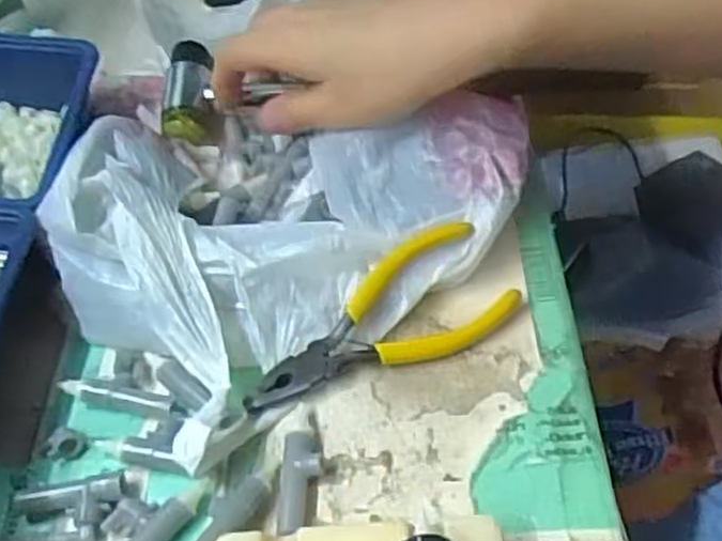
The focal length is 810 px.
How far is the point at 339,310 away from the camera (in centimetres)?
32.6

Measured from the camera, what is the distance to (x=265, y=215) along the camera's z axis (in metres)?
0.375

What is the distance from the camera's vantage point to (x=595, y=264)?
0.719 metres

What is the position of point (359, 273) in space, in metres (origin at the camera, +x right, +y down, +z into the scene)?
(0.000, 0.001, 0.331)

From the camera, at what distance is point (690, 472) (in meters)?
0.804

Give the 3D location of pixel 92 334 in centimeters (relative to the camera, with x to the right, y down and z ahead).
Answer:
(-11.0, 2.6, 33.4)

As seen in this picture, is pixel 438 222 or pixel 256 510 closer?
pixel 256 510

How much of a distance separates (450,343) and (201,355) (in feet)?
0.316

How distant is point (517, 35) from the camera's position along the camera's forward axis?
0.320 metres

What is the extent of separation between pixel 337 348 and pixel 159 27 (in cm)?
22.0

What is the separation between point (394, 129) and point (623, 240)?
44.8 centimetres

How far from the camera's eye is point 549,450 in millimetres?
288

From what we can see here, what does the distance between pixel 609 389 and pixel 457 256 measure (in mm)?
418

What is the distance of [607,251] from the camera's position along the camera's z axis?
0.731 metres

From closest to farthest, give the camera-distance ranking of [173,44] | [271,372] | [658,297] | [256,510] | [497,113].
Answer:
1. [256,510]
2. [271,372]
3. [497,113]
4. [173,44]
5. [658,297]

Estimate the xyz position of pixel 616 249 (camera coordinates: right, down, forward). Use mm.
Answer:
(231, -19, 732)

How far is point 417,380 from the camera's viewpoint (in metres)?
0.315

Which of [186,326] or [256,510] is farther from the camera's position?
[186,326]

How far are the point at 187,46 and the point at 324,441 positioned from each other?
229 mm

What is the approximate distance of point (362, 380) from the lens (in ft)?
1.038

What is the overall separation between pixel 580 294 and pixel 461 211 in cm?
38.3

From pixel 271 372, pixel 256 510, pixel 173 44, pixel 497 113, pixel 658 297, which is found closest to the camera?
pixel 256 510

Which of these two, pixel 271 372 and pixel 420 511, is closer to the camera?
pixel 420 511
